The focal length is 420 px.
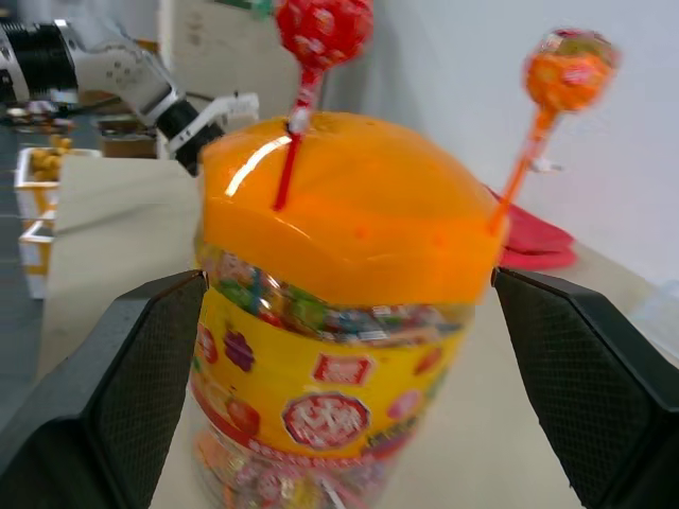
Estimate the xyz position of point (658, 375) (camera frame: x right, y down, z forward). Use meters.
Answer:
(0.047, 0.018, 0.059)

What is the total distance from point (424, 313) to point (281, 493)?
0.418 feet

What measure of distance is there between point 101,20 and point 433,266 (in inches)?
15.08

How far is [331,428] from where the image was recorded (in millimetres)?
172

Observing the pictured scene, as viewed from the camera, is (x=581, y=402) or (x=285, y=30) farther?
(x=285, y=30)

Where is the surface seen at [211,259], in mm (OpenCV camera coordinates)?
(-45, 2, 156)

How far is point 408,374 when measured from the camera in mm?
162

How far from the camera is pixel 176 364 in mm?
81

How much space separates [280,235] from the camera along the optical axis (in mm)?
135

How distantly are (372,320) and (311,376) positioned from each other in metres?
0.034

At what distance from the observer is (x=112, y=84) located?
0.373m

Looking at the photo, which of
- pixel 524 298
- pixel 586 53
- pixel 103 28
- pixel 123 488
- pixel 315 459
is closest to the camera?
pixel 123 488

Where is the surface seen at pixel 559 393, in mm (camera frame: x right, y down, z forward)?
(41, 25, 75)

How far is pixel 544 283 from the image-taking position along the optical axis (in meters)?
0.082

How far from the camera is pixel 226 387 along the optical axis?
0.176 metres

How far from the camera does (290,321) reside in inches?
5.75

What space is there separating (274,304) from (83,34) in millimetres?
345

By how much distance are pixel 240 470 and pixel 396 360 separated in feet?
0.360

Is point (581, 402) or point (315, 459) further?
point (315, 459)

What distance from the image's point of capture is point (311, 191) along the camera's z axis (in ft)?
0.459

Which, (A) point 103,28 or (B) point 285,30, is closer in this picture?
(B) point 285,30

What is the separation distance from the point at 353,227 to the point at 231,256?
0.149 feet

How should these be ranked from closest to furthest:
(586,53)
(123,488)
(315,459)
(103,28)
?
(123,488) → (586,53) → (315,459) → (103,28)
